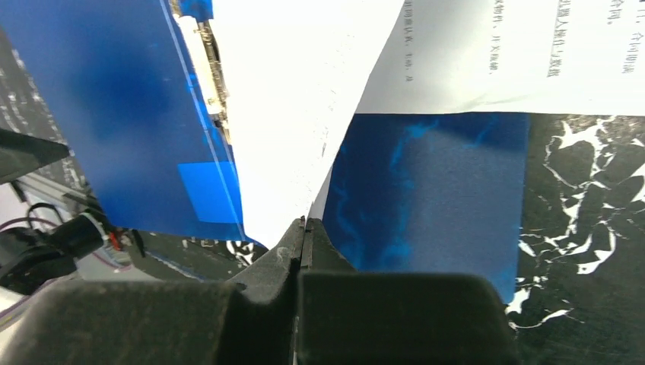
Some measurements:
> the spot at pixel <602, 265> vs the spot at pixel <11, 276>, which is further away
the spot at pixel <11, 276>
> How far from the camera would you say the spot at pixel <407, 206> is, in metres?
about 0.236 metres
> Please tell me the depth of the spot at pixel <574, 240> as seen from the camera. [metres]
about 0.191 metres
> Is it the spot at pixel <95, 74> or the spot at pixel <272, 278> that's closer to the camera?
the spot at pixel <272, 278>
